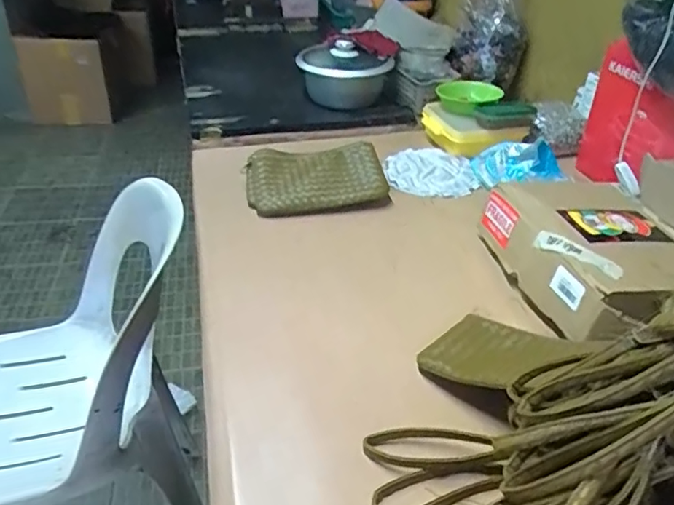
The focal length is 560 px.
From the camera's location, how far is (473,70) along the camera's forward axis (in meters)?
1.318

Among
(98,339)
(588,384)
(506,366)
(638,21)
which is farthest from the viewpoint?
(98,339)

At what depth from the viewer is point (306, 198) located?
87.0 cm

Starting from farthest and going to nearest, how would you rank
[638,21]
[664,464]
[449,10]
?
1. [449,10]
2. [638,21]
3. [664,464]

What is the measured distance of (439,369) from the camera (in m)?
0.571

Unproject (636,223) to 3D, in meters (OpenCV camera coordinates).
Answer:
(0.383, -0.038, 0.710)

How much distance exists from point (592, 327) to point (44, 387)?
974mm

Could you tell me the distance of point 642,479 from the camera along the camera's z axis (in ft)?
1.196

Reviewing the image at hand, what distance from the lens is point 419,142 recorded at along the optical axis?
1099 mm

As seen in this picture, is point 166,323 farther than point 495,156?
Yes

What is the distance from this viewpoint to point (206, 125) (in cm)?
120.9

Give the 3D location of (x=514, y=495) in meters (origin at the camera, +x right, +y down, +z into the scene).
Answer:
(0.125, 0.171, 0.391)

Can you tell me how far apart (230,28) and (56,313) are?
3.606ft

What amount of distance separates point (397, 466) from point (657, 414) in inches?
9.11

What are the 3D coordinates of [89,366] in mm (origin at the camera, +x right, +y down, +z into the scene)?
(-491, 227, 1105)

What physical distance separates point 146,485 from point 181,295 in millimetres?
746

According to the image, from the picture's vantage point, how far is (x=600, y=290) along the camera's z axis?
57.9 cm

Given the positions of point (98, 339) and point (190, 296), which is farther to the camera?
point (190, 296)

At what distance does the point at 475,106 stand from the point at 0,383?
3.423 feet

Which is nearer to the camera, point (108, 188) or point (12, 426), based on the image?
point (12, 426)

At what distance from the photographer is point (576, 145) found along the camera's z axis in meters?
1.049

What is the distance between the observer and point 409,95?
1323 millimetres

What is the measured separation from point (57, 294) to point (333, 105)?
121.7 centimetres
